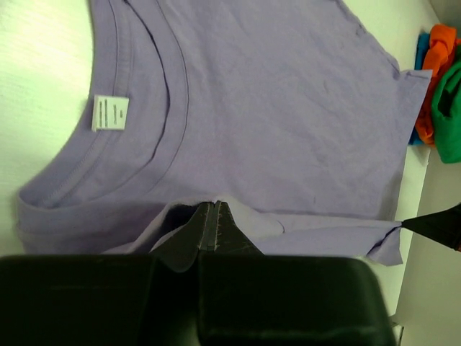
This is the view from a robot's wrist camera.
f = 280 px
gripper aperture needed for the white label?
Answer:
2.4 cm.
